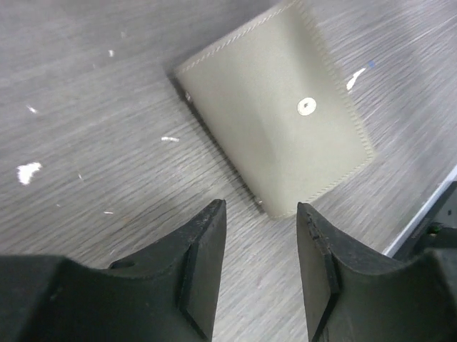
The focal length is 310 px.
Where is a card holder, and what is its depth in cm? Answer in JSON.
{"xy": [260, 82], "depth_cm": 15.3}
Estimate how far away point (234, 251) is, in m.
0.190
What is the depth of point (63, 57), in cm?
14.0
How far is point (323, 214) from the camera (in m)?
0.235
